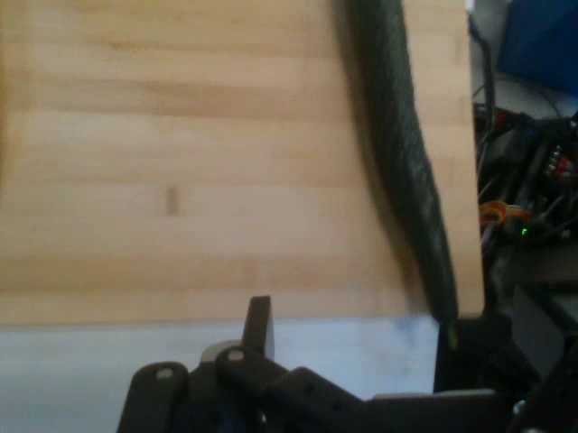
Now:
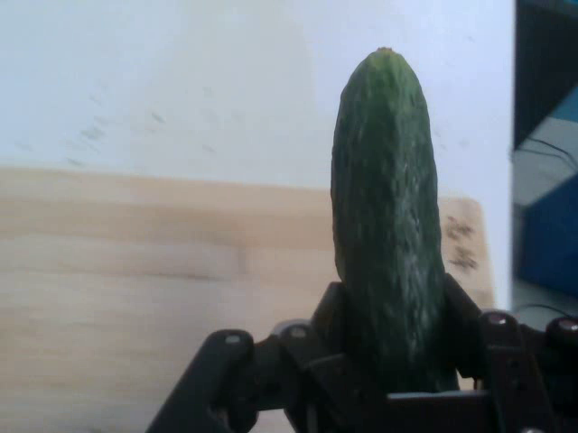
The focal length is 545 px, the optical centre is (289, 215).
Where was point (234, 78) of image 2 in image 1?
out of view
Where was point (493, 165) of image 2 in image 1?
out of view
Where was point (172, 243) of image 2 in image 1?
out of view
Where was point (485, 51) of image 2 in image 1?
out of view
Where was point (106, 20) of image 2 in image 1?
out of view
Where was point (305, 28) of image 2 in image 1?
out of view
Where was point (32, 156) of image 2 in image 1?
out of view
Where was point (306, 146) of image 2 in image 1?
out of view
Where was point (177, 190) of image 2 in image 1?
out of view
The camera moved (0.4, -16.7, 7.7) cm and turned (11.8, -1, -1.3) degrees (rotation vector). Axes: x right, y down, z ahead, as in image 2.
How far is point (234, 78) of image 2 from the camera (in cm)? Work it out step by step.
Same point in image 1: out of view, so can't triangulate
Estimated depth ≈ 42.3 cm
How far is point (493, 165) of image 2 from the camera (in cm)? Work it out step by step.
Same point in image 1: out of view, so can't triangulate
Estimated depth ≈ 43.3 cm
